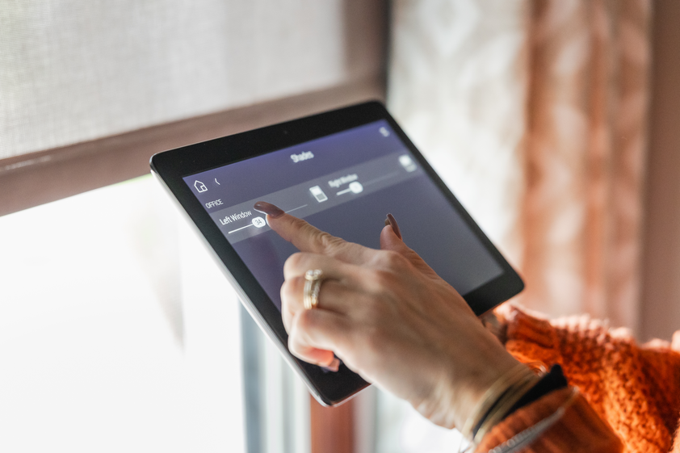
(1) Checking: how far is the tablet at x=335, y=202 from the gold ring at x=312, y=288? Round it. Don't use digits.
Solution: Ten centimetres
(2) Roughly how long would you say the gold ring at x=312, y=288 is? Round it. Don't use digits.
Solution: Two centimetres
